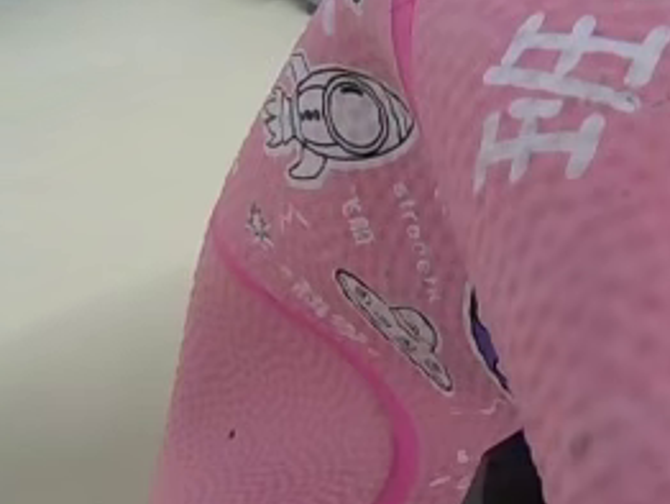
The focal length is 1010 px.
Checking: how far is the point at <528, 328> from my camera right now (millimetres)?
61 mm.
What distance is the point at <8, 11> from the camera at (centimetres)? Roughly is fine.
42 cm.
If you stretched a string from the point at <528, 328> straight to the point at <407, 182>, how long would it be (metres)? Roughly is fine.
0.05 m.
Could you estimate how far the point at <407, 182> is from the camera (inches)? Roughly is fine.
4 in.
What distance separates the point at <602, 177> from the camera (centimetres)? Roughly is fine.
6 cm.
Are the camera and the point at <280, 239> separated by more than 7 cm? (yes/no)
Yes.
